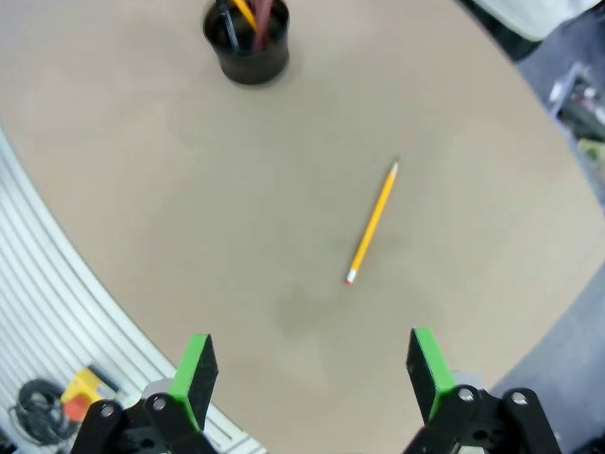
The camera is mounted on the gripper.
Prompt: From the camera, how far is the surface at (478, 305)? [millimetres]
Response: 421mm

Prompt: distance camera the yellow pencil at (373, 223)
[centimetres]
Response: 40.5cm

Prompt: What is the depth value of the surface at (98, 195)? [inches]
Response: 15.7in

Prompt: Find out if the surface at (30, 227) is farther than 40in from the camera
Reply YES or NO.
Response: NO

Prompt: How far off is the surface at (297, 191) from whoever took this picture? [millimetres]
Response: 407mm

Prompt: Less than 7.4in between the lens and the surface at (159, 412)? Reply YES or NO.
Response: YES

